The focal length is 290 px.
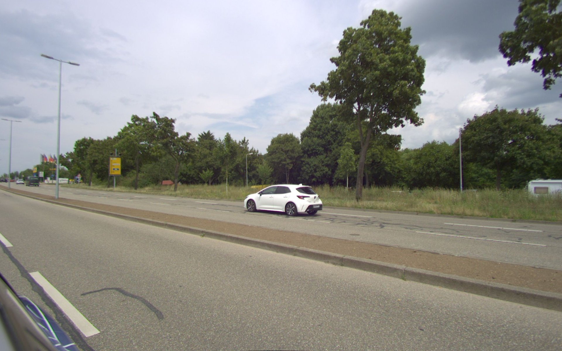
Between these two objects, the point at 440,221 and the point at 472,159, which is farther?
the point at 472,159

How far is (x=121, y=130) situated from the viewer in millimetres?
42279

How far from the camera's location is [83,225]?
946cm

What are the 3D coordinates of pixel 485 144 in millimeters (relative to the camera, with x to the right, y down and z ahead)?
(19981, -2823, 27994)

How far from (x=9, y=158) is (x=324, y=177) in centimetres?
4821

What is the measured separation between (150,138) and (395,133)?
2786cm

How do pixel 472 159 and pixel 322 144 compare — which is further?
pixel 322 144

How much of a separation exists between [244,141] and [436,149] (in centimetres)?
3452

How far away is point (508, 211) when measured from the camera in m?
13.9

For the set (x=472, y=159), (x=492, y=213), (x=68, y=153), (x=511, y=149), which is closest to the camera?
(x=492, y=213)

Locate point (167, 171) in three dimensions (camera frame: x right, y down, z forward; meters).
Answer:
(-23.53, -0.67, 62.84)

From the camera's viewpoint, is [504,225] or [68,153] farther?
[68,153]

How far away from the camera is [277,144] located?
155ft

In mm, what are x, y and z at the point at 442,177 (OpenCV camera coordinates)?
(20641, 328, 36315)

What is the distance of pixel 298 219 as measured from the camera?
1117cm

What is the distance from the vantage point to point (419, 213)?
50.2 feet

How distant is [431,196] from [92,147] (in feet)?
174

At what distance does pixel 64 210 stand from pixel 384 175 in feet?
117

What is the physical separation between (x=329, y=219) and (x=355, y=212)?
5.11 meters

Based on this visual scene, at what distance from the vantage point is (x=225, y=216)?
12181 mm

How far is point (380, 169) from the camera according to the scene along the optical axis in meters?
40.3

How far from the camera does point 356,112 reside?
20.6 metres

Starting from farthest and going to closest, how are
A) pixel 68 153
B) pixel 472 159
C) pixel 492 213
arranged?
1. pixel 68 153
2. pixel 472 159
3. pixel 492 213
